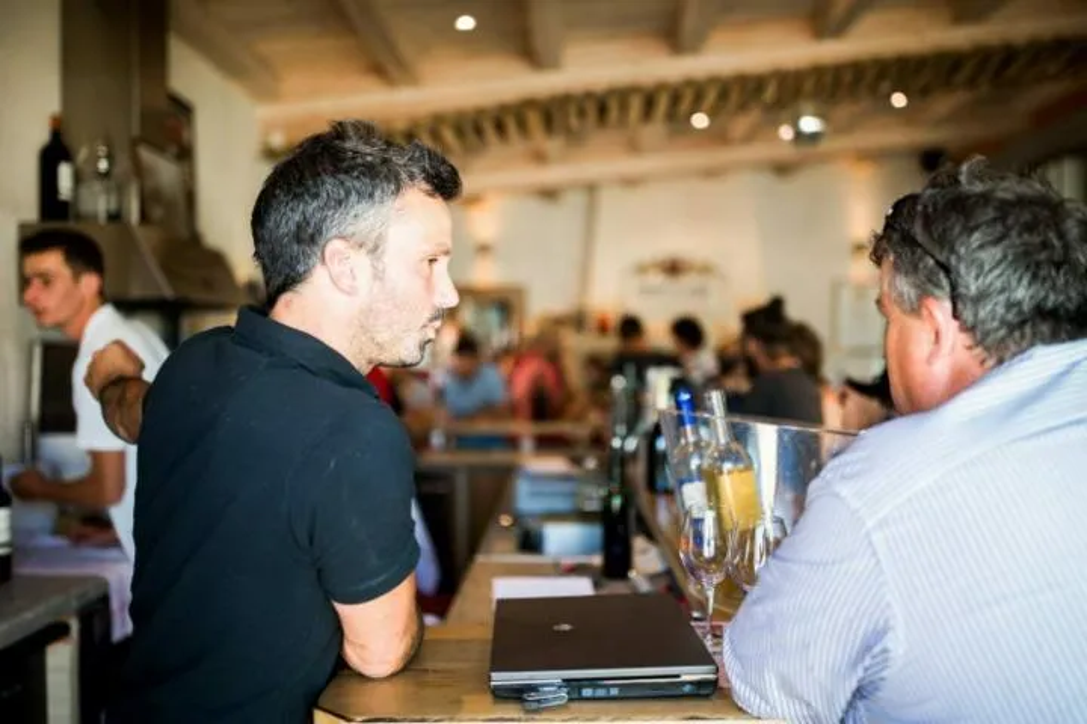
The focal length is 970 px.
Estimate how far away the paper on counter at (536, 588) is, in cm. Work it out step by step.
Edges: (490, 589), (593, 582)
True size ≈ 23.8 cm
Apparent size = sqrt((593 - 490)^2 + (589 - 582)^2) = 103 px
Depth = focal length * true size / apparent size = 970 * 23.8 / 103 = 224.1 cm
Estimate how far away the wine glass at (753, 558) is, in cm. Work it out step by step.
Edges: (780, 516), (735, 584)
True size ≈ 13.0 cm
Apparent size = sqrt((780 - 735)^2 + (584 - 516)^2) = 82 px
Depth = focal length * true size / apparent size = 970 * 13.0 / 82 = 153.8 cm
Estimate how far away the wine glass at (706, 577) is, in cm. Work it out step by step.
Edges: (708, 507), (708, 647)
True size ≈ 22.1 cm
Apparent size = 647 - 507 = 140 px
Depth = focal length * true size / apparent size = 970 * 22.1 / 140 = 153.1 cm
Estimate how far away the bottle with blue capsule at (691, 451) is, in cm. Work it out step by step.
Edges: (686, 388), (690, 512)
True size ≈ 23.4 cm
Apparent size = sqrt((690 - 686)^2 + (512 - 388)^2) = 124 px
Depth = focal length * true size / apparent size = 970 * 23.4 / 124 = 183.0 cm
